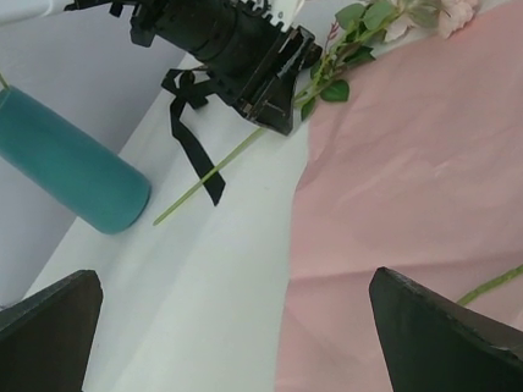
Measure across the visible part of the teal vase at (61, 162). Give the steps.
Real size ≈ 8.5 cm
Edges: (43, 188), (84, 132)
Apparent size = √((84 - 43)² + (188 - 132)²) = 69 px
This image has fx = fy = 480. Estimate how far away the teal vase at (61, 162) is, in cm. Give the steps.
Depth = focal length × real size / apparent size = 480 × 8.5 / 69 = 59.1 cm
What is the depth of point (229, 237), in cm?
51.9
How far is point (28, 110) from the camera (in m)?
0.538
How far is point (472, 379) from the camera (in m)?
0.086
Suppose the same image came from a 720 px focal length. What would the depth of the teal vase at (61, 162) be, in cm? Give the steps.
Depth = focal length × real size / apparent size = 720 × 8.5 / 69 = 88.7 cm
